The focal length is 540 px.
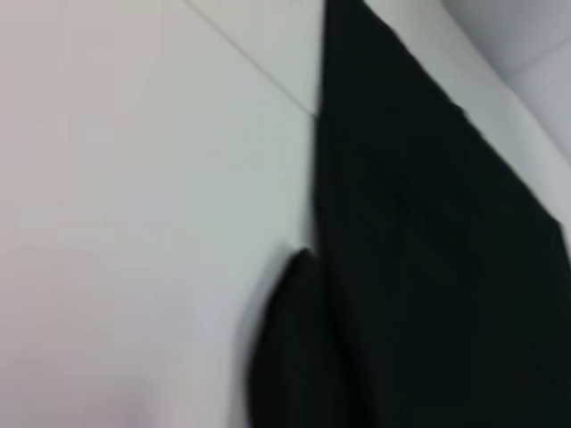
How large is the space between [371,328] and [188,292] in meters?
0.133

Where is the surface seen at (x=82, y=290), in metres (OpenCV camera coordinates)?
(-0.073, 0.027, 0.202)

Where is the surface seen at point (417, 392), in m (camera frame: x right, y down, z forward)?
(0.084, 0.107, 0.334)

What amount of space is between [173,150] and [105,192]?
5.3cm

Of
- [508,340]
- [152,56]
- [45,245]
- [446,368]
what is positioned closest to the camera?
[45,245]

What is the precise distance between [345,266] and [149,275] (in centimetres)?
14.5

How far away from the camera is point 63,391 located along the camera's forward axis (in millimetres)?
180

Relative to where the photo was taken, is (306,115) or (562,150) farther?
(562,150)

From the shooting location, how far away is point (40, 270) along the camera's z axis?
0.635 ft

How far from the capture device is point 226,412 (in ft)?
0.738

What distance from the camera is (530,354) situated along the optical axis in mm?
487

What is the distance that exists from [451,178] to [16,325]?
44.9 centimetres

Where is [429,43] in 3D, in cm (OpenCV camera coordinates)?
(19.5, -22.8, 71.4)

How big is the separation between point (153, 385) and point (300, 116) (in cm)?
23.3

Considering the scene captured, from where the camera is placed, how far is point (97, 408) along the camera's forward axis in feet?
0.612

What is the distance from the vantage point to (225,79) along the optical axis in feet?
1.100

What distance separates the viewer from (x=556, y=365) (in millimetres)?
522

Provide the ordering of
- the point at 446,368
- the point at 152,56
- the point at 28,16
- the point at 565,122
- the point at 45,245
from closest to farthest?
the point at 45,245 → the point at 28,16 → the point at 152,56 → the point at 446,368 → the point at 565,122

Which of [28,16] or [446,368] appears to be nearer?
[28,16]

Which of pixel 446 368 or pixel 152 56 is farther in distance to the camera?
pixel 446 368

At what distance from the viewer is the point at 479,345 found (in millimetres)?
422

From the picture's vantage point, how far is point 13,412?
16.6 centimetres

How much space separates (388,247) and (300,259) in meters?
0.103
